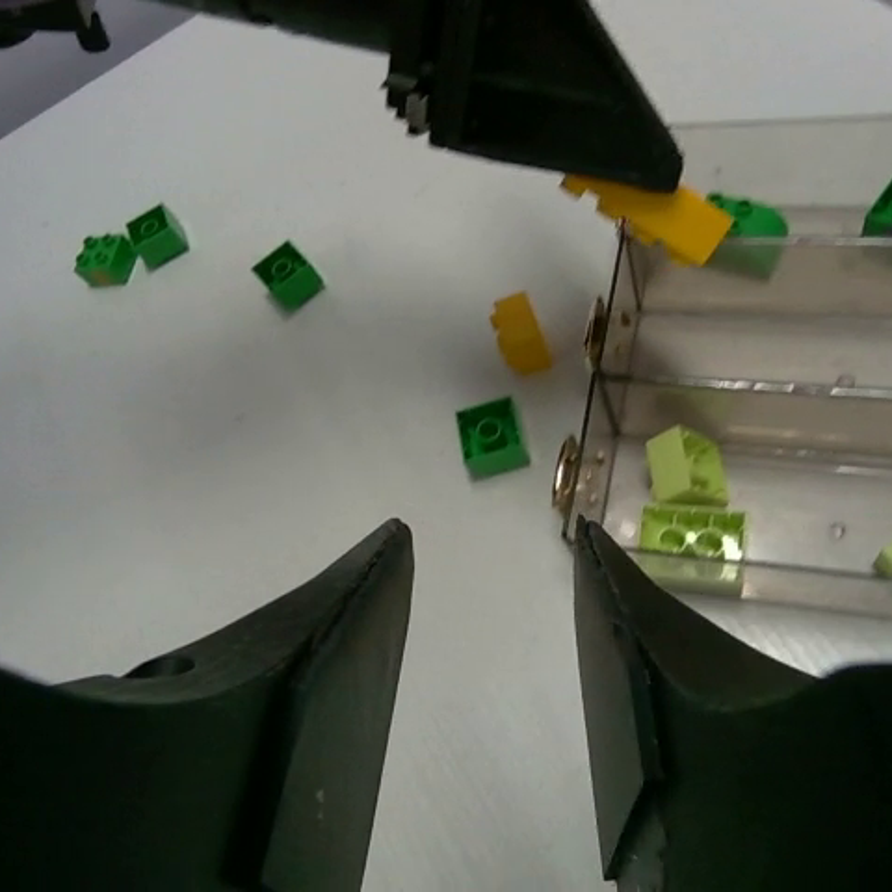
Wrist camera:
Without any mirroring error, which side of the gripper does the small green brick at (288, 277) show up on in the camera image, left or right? Left
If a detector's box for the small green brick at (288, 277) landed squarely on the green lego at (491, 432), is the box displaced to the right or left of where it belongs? Right
